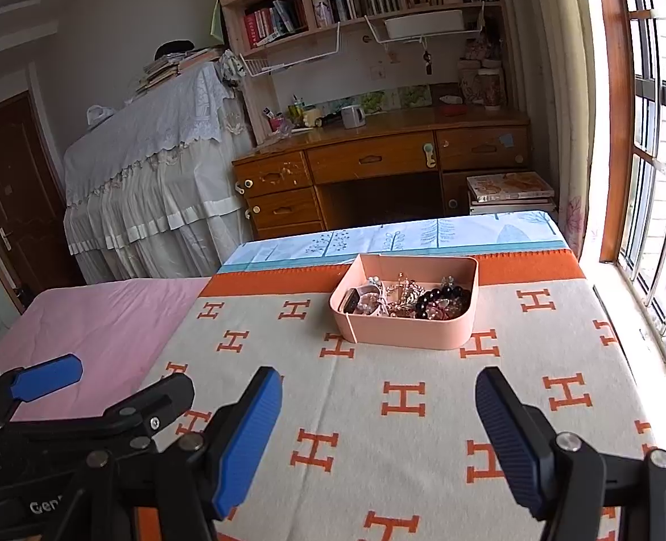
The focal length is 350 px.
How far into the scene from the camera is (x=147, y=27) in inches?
57.34

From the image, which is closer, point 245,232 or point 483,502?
point 483,502

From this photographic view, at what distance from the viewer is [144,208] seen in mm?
1544

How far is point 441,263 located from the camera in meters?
0.460

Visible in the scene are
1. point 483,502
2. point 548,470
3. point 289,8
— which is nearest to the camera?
point 548,470

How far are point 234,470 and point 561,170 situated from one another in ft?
3.062

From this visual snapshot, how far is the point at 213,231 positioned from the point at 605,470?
156.7cm

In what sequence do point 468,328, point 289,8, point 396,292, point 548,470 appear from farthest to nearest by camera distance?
point 289,8
point 396,292
point 468,328
point 548,470

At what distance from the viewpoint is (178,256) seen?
166.3 centimetres

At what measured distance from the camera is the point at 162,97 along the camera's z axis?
144.2cm

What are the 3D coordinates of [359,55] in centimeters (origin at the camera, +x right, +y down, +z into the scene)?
(9.8, -104.5, 146.0)

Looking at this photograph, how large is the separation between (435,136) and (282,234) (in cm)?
78.3

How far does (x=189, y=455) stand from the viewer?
76 millimetres

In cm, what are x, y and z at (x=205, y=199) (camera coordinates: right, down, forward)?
(-56.4, -30.7, 142.9)

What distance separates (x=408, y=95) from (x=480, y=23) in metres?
0.580

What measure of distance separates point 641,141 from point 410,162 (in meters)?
0.797

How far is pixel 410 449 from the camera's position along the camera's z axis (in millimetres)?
289

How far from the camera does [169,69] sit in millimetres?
1418

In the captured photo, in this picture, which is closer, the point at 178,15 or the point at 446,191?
the point at 446,191

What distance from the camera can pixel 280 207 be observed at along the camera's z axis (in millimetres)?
1458

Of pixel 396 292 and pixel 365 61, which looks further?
pixel 365 61

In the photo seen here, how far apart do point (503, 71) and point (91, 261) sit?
8.510ft

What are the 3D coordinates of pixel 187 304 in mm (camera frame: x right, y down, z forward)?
(-395, 88, 879)
